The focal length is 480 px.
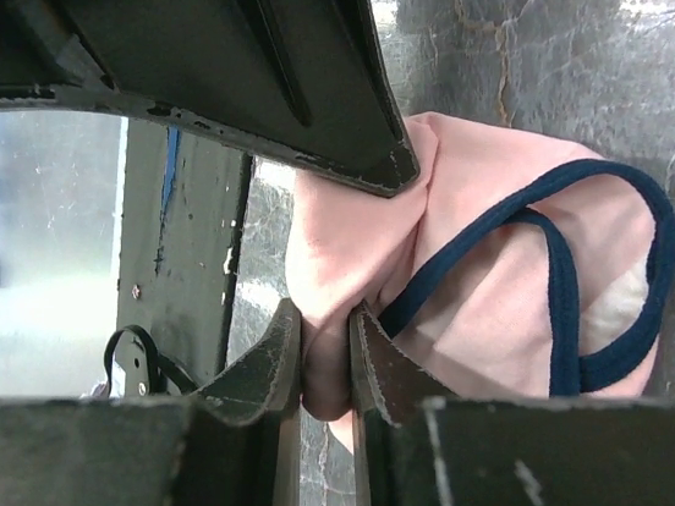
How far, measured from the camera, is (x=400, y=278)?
138mm

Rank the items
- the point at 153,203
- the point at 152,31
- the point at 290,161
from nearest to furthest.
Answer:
the point at 152,31
the point at 290,161
the point at 153,203

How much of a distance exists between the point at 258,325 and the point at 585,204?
0.462 ft

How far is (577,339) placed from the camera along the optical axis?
10.8 cm

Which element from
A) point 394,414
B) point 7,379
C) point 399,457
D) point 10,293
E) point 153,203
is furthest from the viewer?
point 7,379

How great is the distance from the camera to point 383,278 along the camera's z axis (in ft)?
0.436

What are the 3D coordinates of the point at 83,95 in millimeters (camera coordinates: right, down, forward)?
(-45, -28, 84)

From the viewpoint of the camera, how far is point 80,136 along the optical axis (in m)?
0.335

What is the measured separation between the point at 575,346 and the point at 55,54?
118 mm

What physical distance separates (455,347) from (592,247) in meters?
0.042

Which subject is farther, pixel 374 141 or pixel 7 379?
pixel 7 379

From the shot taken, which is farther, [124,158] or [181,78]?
[124,158]

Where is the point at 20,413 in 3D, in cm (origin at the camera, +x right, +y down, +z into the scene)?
(-2.3, 1.2, 3.4)

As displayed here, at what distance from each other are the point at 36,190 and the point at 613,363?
463mm

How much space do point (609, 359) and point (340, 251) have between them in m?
0.068

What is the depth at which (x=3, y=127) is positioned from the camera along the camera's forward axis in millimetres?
488

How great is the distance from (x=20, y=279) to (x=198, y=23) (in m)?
0.486

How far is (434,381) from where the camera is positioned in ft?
0.284

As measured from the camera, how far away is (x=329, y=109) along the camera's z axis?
0.385 feet

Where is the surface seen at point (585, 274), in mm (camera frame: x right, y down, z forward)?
(57, 5, 109)

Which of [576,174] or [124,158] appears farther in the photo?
[124,158]

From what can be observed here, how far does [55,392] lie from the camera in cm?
41.7

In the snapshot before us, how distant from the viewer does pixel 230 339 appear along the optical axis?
0.734ft
